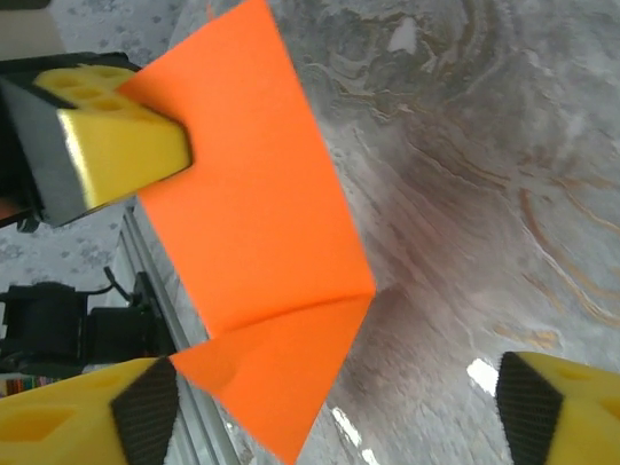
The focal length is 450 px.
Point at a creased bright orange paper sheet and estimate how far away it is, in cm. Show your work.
Position in the image: (254, 228)
Edge pixels: (175, 47), (311, 426)
Span in pixels = √((311 - 175)² + (426 - 47)²) = 403 px
Physical span ≈ 15.2 cm
Depth = focal length · physical span / span in pixels = 450 · 15.2 / 403 = 17.0 cm
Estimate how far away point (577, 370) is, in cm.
7.9
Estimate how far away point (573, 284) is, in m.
0.140
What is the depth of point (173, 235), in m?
0.176
